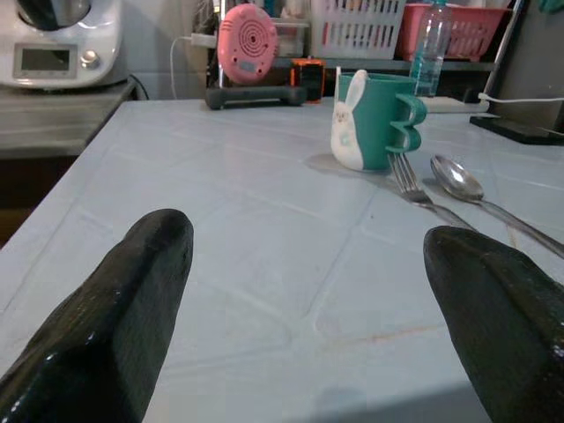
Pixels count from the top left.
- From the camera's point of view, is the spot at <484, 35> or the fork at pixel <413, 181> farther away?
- The spot at <484, 35>.
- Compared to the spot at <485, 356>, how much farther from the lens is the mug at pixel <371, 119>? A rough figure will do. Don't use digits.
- Two hundred seventy-two millimetres.
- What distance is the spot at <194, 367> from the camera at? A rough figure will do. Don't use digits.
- One hundred fifty-six millimetres.
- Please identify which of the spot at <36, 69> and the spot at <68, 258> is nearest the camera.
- The spot at <68, 258>.
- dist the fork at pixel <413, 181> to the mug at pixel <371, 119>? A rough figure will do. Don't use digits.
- Seventy-two millimetres.
